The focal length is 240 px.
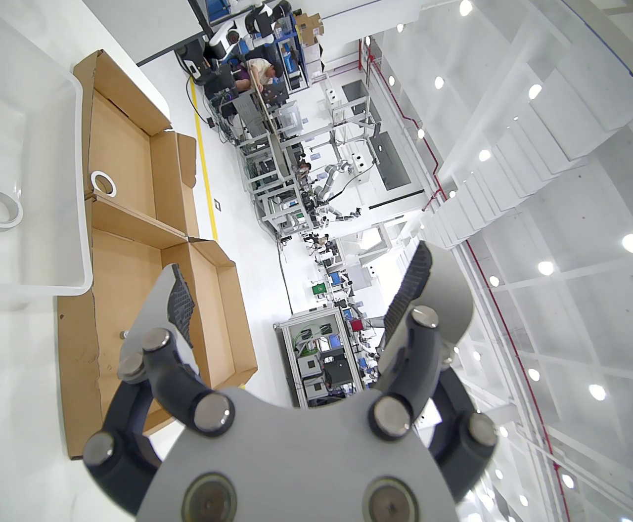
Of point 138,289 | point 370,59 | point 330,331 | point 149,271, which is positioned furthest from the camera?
point 370,59

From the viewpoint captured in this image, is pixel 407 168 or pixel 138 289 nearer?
pixel 138 289

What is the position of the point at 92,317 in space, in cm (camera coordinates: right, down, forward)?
(-24.7, 7.7, 26.6)

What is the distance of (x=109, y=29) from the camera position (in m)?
0.697

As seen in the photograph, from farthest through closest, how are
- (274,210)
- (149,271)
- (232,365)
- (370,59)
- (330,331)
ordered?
(370,59)
(274,210)
(330,331)
(232,365)
(149,271)

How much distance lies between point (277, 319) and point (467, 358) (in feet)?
18.921

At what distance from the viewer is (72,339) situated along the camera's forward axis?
0.865 ft

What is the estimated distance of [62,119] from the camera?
0.288 m

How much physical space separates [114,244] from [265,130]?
4089 mm

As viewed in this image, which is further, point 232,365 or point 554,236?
point 554,236

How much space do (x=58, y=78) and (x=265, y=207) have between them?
12.127 ft

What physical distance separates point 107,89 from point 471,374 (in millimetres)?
8115

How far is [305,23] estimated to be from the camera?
345.1 centimetres

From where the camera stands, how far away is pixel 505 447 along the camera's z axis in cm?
538.4

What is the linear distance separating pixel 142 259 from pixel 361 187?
5.930 meters

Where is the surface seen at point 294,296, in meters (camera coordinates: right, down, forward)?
(-0.246, 0.874, 4.563)

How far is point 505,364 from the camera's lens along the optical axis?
16.078 ft

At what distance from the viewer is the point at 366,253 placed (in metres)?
6.051

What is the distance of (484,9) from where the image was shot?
286.6cm

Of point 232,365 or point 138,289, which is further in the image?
point 232,365

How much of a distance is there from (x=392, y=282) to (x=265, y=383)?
454.1cm

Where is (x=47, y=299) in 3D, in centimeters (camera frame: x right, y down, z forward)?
(-31.7, 6.0, 27.5)

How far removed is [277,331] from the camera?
3.118m
